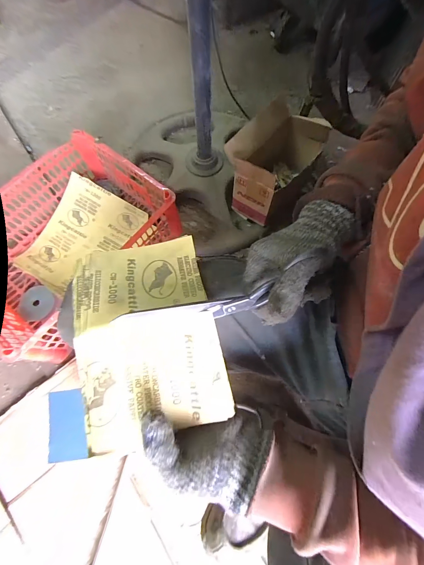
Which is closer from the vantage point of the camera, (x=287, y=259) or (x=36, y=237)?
(x=287, y=259)

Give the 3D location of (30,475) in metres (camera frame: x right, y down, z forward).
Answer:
(-0.353, 0.374, 0.506)

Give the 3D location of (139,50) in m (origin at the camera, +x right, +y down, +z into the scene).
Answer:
(-0.247, -0.787, 0.885)

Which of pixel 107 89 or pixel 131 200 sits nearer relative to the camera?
pixel 131 200

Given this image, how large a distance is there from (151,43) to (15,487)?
1.29 metres

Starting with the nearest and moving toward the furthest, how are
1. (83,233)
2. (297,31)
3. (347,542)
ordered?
1. (347,542)
2. (83,233)
3. (297,31)

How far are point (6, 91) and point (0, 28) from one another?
309 millimetres

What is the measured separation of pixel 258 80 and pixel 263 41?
17.4 cm

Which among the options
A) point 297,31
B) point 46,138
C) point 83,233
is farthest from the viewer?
point 297,31

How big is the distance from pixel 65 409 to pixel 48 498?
18.4cm

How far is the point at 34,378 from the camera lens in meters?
0.57

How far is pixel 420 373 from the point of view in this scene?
94 millimetres

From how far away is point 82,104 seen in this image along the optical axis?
0.82m

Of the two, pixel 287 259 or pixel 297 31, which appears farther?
pixel 297 31

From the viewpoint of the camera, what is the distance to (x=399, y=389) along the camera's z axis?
0.10 metres

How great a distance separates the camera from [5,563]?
46.0cm

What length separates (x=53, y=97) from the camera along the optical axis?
0.83 metres

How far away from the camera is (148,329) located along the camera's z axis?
289mm

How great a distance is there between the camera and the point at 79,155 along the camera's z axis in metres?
0.63

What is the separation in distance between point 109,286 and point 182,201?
0.46 m

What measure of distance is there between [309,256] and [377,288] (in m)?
0.07

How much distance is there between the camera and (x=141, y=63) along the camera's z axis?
2.893 ft

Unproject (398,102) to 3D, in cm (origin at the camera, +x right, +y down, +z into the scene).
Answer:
(20.2, -19.5, 28.3)
